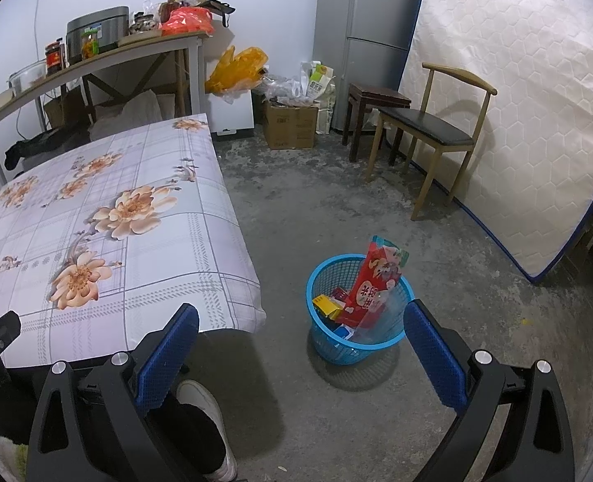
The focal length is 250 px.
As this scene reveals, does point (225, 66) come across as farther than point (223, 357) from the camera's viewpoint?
Yes

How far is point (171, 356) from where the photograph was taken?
8.0 cm

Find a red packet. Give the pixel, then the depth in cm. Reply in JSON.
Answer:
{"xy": [374, 287], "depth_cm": 55.0}

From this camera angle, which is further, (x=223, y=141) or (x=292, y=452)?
(x=223, y=141)

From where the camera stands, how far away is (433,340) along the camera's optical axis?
8.1cm

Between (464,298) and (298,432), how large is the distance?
2.438 feet

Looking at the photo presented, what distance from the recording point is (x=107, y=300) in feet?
0.622

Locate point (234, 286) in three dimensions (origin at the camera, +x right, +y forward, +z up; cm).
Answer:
(-6.0, 23.8, -4.4)

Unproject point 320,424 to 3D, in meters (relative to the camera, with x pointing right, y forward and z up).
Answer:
(0.058, 0.508, -0.455)

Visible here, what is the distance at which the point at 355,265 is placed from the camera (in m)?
0.644

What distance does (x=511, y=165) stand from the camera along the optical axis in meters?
0.865

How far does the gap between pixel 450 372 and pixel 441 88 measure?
1658 millimetres

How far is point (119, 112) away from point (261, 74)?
1.102 meters

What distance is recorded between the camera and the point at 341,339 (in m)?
0.463

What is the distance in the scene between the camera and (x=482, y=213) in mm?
1096

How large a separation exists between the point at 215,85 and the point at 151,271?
1695mm

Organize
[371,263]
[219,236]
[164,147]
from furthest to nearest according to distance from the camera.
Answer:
[371,263]
[164,147]
[219,236]

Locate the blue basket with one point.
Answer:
[323, 344]

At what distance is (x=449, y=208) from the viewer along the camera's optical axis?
47.74 inches
